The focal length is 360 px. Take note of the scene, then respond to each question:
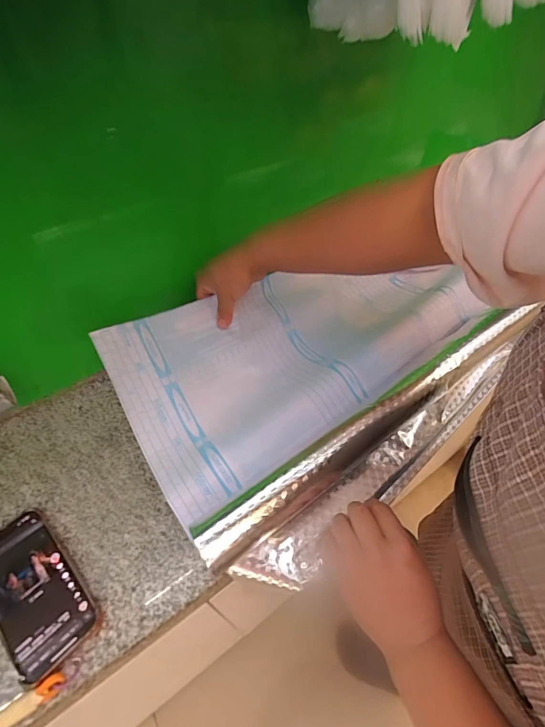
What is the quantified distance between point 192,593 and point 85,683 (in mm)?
109

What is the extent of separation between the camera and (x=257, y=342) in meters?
0.51

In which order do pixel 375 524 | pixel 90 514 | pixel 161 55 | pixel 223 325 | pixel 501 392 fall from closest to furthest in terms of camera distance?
1. pixel 501 392
2. pixel 375 524
3. pixel 90 514
4. pixel 223 325
5. pixel 161 55

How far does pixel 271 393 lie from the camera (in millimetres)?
470

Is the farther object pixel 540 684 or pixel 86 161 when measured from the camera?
pixel 86 161

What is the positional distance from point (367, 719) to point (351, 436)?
1130mm

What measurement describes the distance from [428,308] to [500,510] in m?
0.36

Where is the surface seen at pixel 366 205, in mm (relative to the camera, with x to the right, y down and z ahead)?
(88, -148, 340)

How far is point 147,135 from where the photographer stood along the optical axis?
93.2 cm

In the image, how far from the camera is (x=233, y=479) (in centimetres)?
39.0

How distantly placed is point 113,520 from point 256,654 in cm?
94.6

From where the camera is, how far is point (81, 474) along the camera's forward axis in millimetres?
442

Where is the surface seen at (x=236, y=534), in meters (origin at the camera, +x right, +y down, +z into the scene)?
(-0.032, 0.155, 0.330)

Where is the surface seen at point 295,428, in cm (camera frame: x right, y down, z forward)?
(2.8, 7.7, 43.3)

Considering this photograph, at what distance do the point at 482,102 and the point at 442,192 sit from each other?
74.6 cm

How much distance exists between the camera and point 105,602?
1.186 ft

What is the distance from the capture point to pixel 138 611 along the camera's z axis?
1.178 feet

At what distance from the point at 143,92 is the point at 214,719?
151.3 centimetres

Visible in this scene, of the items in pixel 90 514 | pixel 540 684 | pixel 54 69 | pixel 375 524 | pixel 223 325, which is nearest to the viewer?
pixel 540 684

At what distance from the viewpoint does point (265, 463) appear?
407 mm

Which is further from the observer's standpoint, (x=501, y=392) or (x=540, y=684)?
(x=501, y=392)

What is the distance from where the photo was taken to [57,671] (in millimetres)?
321

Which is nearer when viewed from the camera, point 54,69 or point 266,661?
point 54,69
